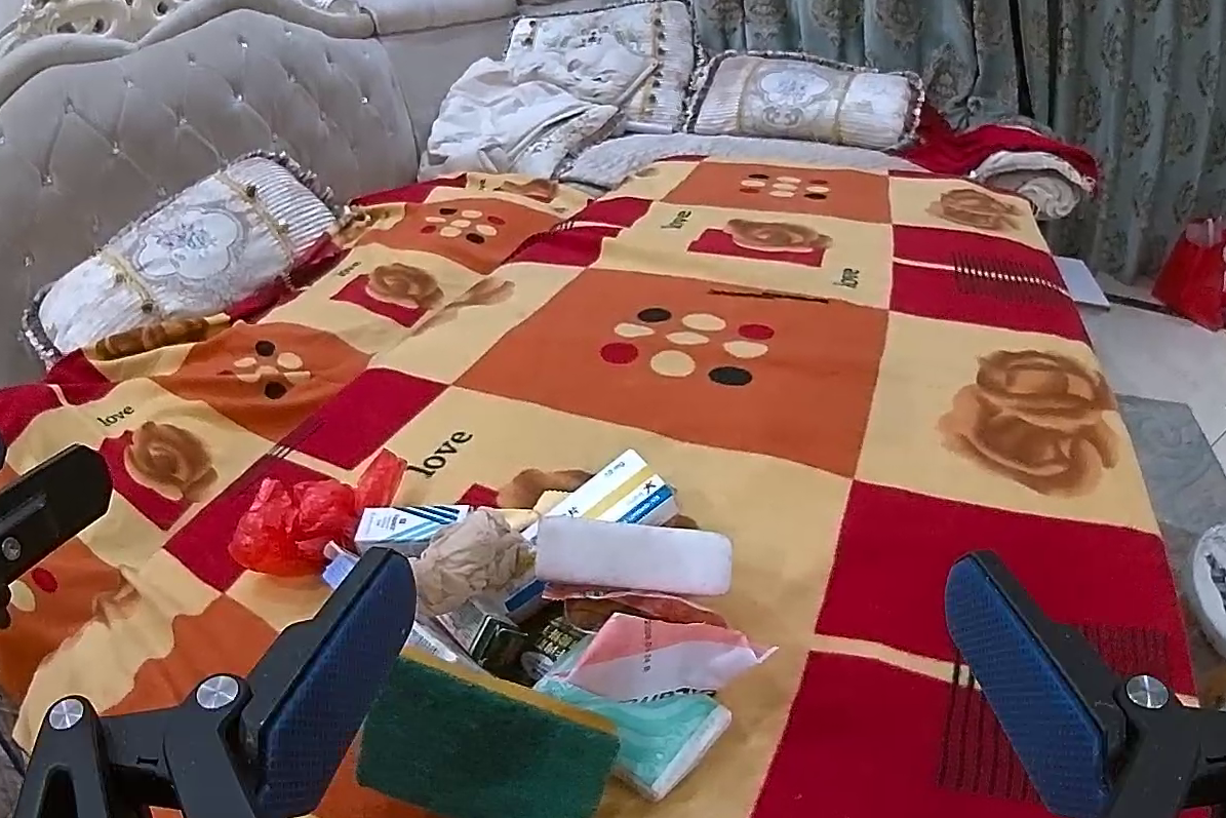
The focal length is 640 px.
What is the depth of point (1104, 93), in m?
1.566
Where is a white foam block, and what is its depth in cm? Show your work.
Pixel: (634, 556)
Endpoints: (535, 547), (730, 566)
Size in the image = √((730 − 535)² + (566 − 547)²) = 196 px
Physical size ≈ 8.6 cm
Distance = focal length × physical size ÷ size in the image = 640 × 8.6 ÷ 196 = 28.1 cm
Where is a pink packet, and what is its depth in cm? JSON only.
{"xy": [634, 659], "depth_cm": 23.6}
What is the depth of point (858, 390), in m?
0.489
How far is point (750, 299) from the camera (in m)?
0.632
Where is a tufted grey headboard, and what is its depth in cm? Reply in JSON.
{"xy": [344, 89], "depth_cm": 131.0}
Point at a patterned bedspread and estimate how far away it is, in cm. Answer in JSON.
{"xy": [862, 381], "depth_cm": 50.2}
